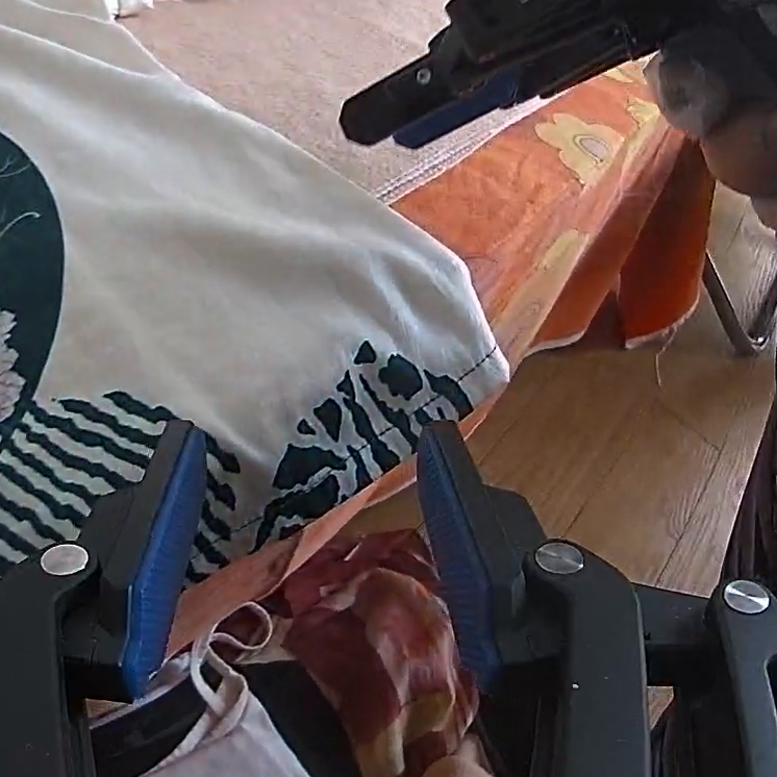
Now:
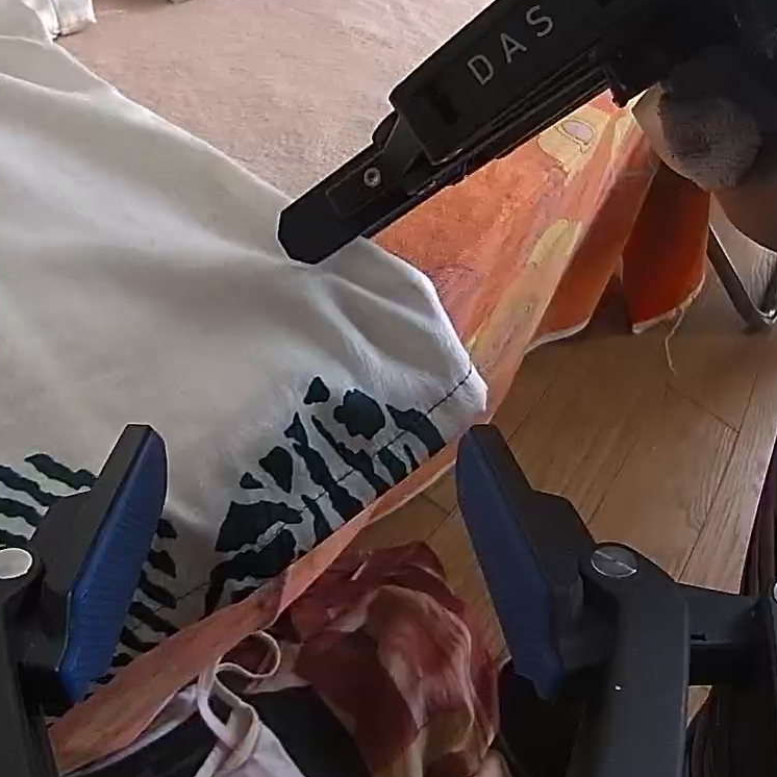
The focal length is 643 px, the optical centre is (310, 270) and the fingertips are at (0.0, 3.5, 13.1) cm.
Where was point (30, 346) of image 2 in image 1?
[107, 297]
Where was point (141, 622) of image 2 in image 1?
[199, 552]
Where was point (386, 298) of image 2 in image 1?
[427, 277]
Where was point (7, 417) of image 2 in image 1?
[86, 357]
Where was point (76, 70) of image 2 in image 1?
[137, 50]
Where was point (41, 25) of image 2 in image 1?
[103, 5]
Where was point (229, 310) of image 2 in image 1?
[290, 277]
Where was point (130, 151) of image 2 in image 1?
[195, 130]
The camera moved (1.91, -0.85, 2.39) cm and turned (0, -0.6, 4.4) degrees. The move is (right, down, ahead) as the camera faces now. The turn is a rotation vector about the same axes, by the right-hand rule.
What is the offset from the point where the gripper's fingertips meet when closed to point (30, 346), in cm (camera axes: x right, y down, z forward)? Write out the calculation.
Match in image 1: (107, 297)
Lens distortion: too large to triangulate
Estimated depth ≈ 16.8 cm
Right of the camera ≈ -7.9 cm
Down from the camera ≈ 2.1 cm
From the fingertips = (right, down, depth) - fingertips = (-7.9, 2.1, 16.8) - (0.0, 3.5, 13.1) = (-7.9, -1.4, 3.7) cm
If I closed now, would that point be between the fingertips? no
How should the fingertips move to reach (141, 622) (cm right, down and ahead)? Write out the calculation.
Match in image 1: (199, 552)
Lens distortion: too large to triangulate
Estimated depth ≈ 13.6 cm
Right of the camera ≈ -4.1 cm
Down from the camera ≈ 8.6 cm
From the fingertips = (right, down, depth) - fingertips = (-4.1, 8.6, 13.6) - (0.0, 3.5, 13.1) = (-4.1, 5.1, 0.5) cm
If I closed now, would that point be between the fingertips? no
